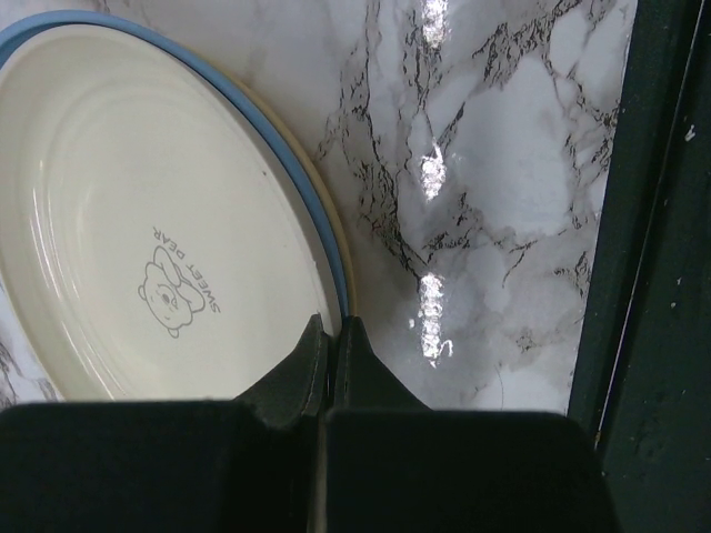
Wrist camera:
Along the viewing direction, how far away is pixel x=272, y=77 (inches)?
about 6.6 in
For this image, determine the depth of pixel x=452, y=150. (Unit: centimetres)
about 15.4 cm
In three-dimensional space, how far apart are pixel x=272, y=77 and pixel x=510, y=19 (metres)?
about 0.087 m
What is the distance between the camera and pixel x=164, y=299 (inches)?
about 7.6 in
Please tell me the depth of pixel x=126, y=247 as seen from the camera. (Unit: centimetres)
about 19.1 cm
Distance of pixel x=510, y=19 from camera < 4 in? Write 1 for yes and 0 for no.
0
